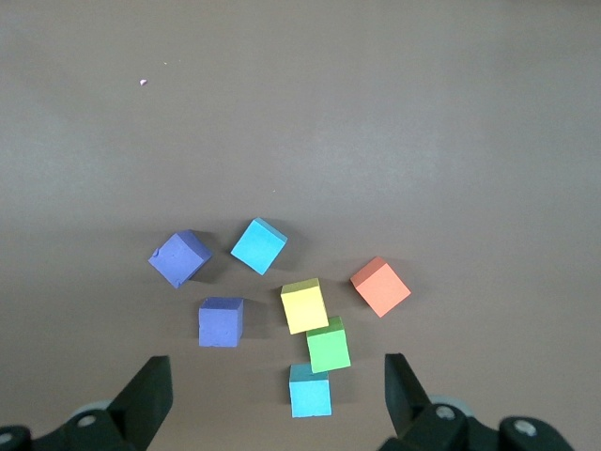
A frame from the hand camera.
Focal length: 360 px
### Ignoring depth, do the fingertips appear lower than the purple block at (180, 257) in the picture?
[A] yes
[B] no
A

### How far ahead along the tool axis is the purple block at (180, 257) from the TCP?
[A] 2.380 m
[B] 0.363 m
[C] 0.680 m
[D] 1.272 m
B

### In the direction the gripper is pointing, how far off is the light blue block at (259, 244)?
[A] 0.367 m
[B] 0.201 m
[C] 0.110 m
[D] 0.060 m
A

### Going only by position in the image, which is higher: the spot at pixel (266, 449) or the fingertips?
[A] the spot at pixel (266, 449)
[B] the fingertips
B

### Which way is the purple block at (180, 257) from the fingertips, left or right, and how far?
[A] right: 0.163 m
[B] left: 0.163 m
B

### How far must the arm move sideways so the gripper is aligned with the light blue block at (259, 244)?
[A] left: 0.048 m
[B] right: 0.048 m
A

